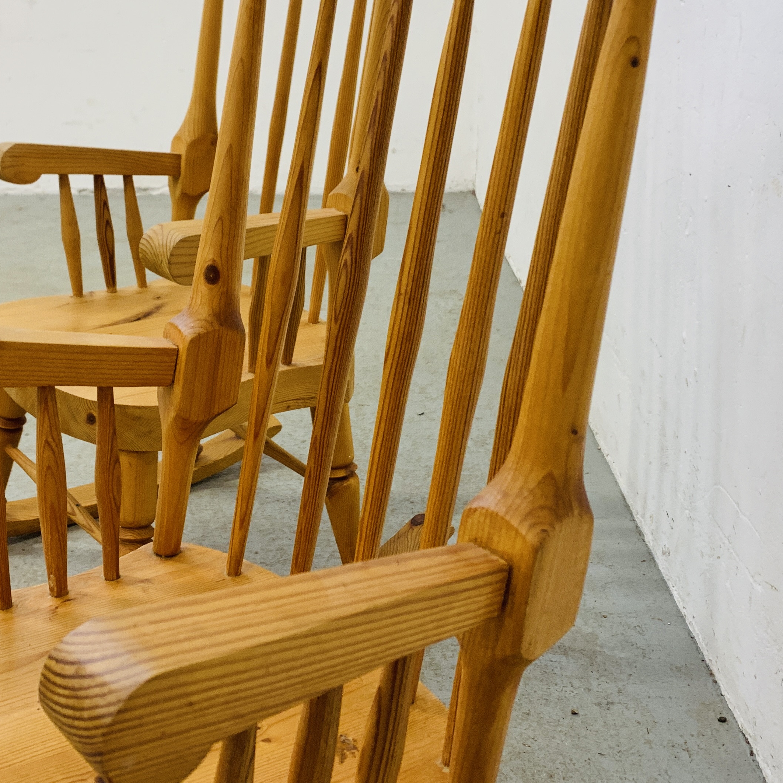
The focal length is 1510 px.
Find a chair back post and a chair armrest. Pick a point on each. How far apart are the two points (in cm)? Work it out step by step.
Chair back post: pixel (567, 347), depth ≈ 99.2 cm
Chair armrest: pixel (248, 655), depth ≈ 83.8 cm
Difference in the image plane ≈ 26.0 cm
Depth difference = 99.2 - 83.8 = 15.4 cm
Distance = √(difference in the image plane² + depth difference²) = √(26.0² + 15.4²) = 30.2 cm
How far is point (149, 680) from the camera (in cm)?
80.4
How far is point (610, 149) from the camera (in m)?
0.96
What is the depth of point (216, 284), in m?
1.37
